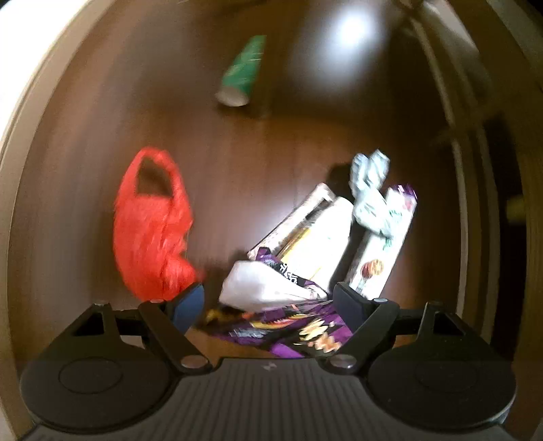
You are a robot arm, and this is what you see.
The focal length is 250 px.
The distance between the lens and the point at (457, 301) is 386 millimeters.
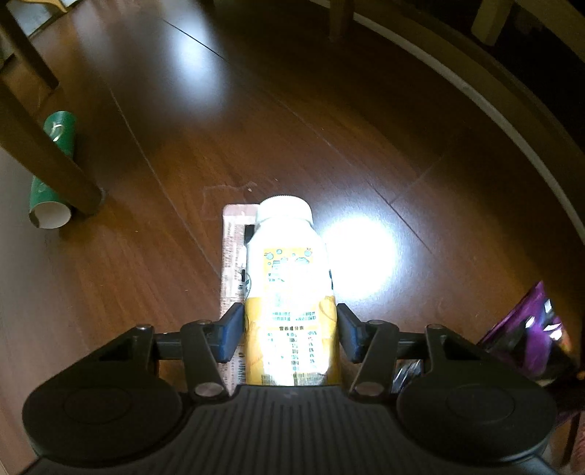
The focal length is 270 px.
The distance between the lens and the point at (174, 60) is 280 millimeters.
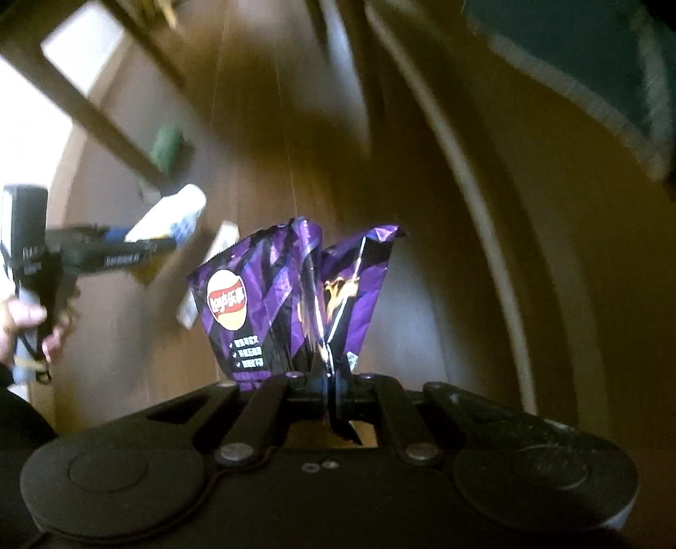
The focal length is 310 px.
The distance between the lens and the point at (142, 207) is 532 millimeters.
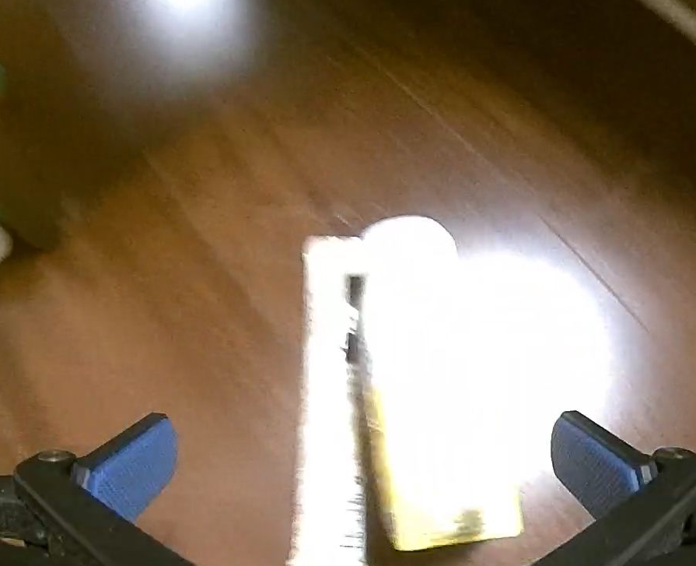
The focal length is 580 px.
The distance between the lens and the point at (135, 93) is 328 millimeters.
